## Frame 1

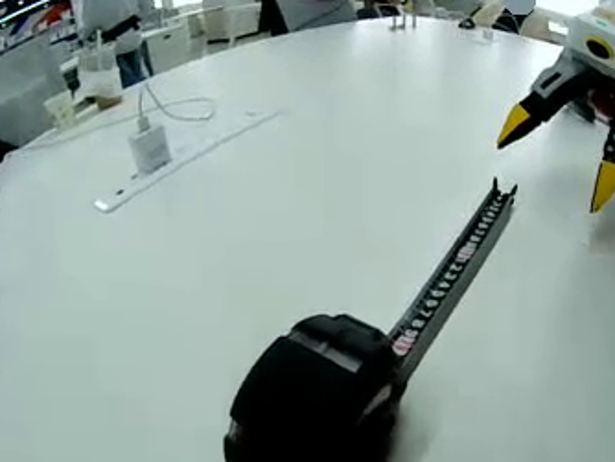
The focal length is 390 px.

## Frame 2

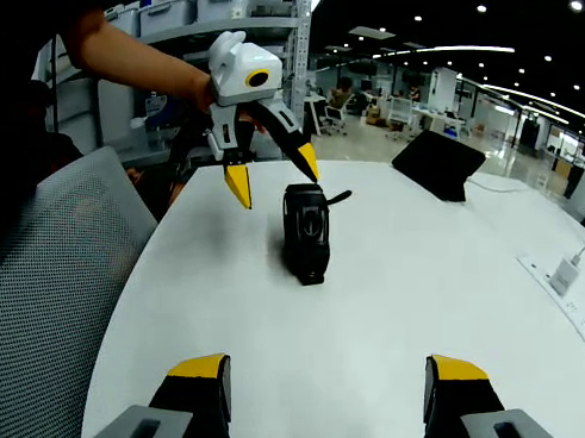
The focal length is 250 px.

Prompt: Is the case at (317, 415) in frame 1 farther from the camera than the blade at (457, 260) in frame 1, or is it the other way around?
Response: Probably the blade.

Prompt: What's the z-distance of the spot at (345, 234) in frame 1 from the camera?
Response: Estimated at 329 mm.

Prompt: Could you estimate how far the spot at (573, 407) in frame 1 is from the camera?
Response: I'd say 180 mm.

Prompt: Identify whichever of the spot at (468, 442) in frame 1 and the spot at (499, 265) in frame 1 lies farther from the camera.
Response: I think the spot at (499, 265) in frame 1.

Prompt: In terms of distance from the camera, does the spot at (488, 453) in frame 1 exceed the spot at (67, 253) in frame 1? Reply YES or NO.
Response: NO

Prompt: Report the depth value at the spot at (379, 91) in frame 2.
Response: It's roughly 4929 mm from the lens.

